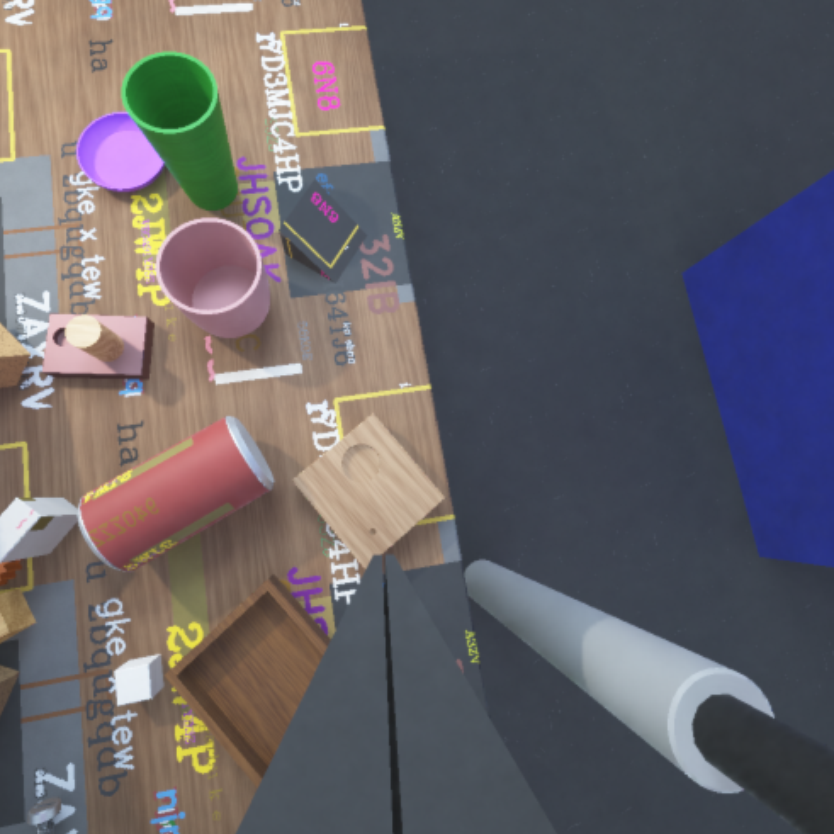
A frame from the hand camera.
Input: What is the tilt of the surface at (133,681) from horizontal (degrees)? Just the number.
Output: 0
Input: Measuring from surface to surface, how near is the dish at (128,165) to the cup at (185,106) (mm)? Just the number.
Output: 16
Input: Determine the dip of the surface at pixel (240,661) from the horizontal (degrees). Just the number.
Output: 0
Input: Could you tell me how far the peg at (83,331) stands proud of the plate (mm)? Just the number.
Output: 37
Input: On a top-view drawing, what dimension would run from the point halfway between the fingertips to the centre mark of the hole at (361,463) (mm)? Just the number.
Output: 50
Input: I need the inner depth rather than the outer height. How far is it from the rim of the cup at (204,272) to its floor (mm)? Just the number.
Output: 61
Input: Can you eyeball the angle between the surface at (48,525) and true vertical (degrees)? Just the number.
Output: 0
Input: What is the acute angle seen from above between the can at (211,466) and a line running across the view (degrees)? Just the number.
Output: 32
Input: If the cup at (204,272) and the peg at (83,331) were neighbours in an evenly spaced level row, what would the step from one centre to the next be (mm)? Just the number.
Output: 105
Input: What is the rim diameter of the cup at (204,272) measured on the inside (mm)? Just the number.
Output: 72
